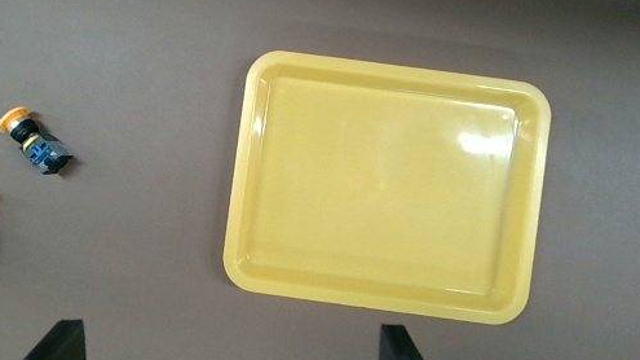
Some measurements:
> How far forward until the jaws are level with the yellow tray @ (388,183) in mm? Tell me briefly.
Approximately 403 mm.
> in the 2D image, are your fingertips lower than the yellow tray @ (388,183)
Yes.
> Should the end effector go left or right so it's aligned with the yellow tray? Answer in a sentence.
I'm going with right.
